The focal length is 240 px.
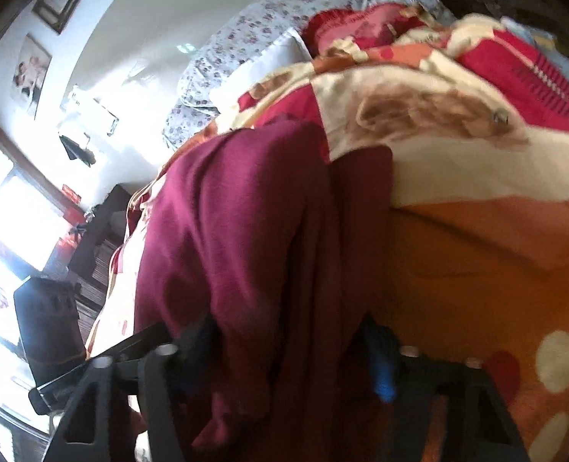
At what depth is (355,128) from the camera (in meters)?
0.235

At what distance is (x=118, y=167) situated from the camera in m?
1.486

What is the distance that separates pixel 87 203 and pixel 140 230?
2.188 m

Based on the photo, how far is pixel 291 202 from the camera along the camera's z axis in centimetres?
10.4

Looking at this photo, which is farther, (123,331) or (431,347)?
(123,331)

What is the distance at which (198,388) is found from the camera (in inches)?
2.79

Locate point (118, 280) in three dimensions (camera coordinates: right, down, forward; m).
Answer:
(-0.426, 0.120, 0.479)

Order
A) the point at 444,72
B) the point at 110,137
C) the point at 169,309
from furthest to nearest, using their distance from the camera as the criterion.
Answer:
the point at 110,137 → the point at 444,72 → the point at 169,309

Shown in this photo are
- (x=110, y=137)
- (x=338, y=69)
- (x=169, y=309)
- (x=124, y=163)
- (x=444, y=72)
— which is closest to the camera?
(x=169, y=309)

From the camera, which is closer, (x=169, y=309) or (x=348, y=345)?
(x=348, y=345)

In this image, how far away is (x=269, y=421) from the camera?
0.257 ft

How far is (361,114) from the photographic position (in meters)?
0.240

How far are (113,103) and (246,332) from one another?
1.737 meters

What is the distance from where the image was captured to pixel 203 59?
712 mm

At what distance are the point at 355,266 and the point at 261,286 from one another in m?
0.044

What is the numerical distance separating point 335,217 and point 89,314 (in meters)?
2.744

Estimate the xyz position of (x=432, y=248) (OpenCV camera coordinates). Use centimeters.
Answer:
(8.2, 0.9, 11.2)

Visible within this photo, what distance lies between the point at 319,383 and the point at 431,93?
12.48 inches

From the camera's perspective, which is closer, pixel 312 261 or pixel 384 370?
pixel 384 370

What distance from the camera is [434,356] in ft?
0.290

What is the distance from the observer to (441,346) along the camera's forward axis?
0.089 meters

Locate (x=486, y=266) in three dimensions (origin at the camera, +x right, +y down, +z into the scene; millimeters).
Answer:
(112, 18, 93)

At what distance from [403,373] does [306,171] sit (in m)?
0.098
